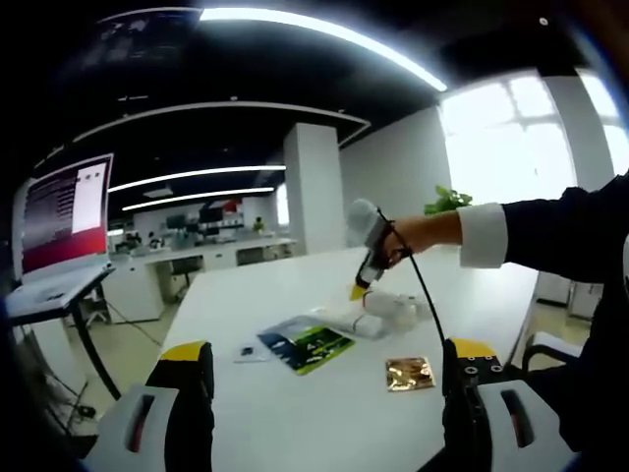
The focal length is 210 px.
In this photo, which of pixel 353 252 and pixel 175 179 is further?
pixel 175 179

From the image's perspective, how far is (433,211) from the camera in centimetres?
112.1

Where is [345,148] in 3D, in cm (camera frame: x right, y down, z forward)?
(48.4, -218.9, 426.4)

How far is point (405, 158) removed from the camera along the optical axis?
111.47 inches

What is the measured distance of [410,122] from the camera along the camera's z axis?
100.27 inches

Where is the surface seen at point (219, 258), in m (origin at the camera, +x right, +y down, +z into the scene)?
(-1.244, 0.130, 2.271)

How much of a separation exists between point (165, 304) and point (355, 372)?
10.553 ft

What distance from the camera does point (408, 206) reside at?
2.959 meters

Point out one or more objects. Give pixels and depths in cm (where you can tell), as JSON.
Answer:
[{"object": "tube", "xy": [344, 322], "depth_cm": 36.4}, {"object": "gold square packet", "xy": [407, 374], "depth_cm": 22.7}, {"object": "sachet", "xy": [305, 344], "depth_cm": 33.0}, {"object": "bottle", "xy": [388, 307]}]

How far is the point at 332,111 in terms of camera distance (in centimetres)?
268.4

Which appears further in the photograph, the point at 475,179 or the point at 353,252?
the point at 475,179

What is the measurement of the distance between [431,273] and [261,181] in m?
5.571

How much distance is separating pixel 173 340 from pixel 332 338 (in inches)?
13.19

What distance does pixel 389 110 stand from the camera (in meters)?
2.766

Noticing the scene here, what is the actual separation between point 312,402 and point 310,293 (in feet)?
1.319

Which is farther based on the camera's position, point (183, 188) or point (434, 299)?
point (183, 188)

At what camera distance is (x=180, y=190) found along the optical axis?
4.758m

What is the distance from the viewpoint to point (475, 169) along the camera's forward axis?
183.8 cm
